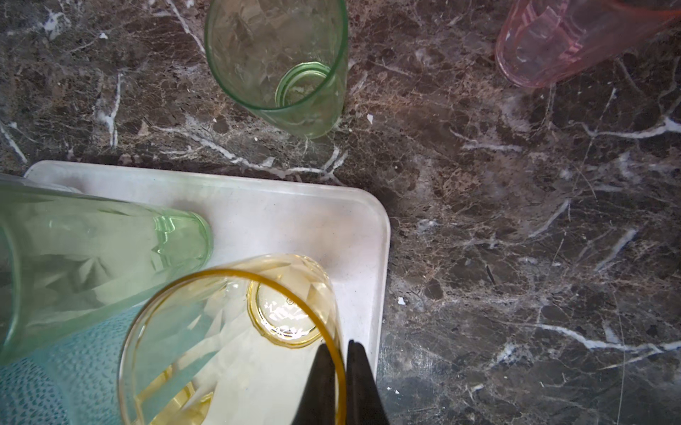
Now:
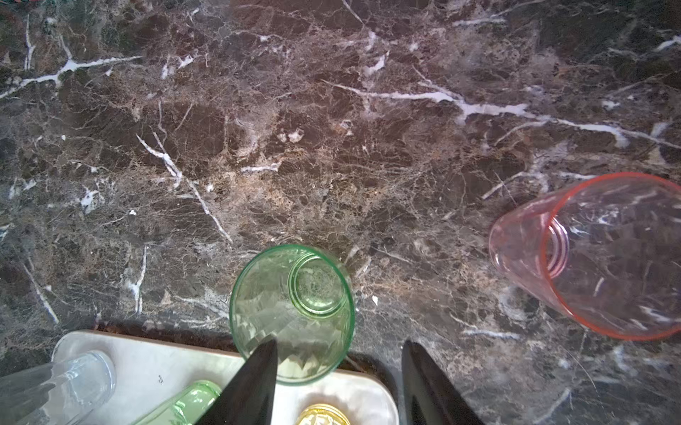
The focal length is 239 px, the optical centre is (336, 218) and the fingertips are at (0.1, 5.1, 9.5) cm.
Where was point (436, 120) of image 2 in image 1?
out of view
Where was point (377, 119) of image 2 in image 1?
out of view
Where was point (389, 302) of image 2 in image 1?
[385, 120]
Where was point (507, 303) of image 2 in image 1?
[511, 114]
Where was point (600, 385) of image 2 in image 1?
[601, 194]
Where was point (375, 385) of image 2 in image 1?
[366, 196]
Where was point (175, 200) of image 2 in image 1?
[151, 19]
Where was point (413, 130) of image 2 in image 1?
out of view
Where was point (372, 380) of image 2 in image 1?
[364, 193]
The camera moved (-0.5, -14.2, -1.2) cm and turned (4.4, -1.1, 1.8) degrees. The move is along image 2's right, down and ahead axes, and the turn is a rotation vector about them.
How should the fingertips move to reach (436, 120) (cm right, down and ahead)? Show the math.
Same point in image 1: out of view, so can't triangulate
Depth by eye ≈ 23.0 cm
Right of the camera ≈ 9.6 cm
Down from the camera ≈ -8.8 cm
From the fingertips = (right, down, depth) - fingertips = (9.6, -8.8, 23.0) - (0.1, 5.1, 9.5) = (9.5, -13.9, 13.5) cm
Between the fingers? no
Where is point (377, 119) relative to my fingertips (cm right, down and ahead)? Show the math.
Same point in image 1: out of view, so can't triangulate
Depth by eye ≈ 23.9 cm
Right of the camera ≈ 4.0 cm
Down from the camera ≈ -9.2 cm
From the fingertips = (right, down, depth) - fingertips = (4.0, -9.2, 23.9) - (0.1, 5.1, 9.5) = (3.9, -14.3, 14.4) cm
Between the fingers? no
